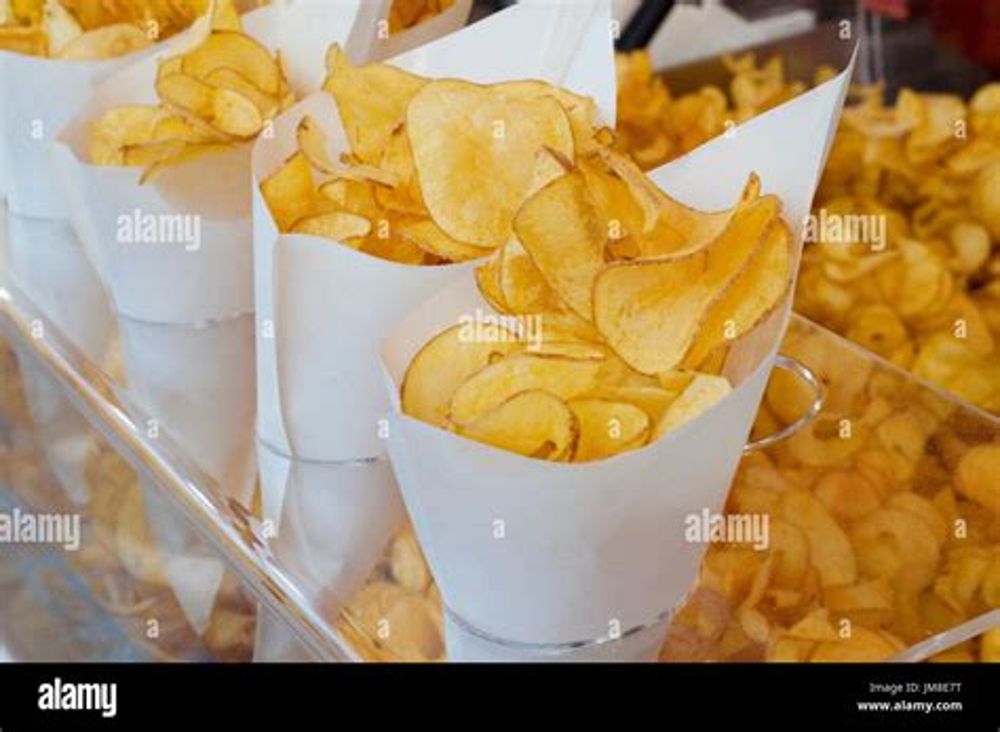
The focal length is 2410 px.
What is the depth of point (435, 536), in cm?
75.1
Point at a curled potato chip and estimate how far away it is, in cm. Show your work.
Position in the image: (676, 292)
Endpoints: (610, 344), (777, 207)
Size in pixels = sqrt((777 - 610)^2 + (344 - 207)^2) = 216 px
True size: about 6.6 cm
Depth = focal length * true size / size in pixels = 2410 * 6.6 / 216 = 73.6 cm
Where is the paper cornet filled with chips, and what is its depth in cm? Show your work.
Position in the image: (593, 376)
Endpoints: (471, 659), (847, 72)
Size in pixels = sqrt((847 - 471)^2 + (659 - 72)^2) = 697 px
True size: about 21.5 cm
Depth = focal length * true size / size in pixels = 2410 * 21.5 / 697 = 74.3 cm
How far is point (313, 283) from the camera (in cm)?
80.4
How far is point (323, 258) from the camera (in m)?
0.80
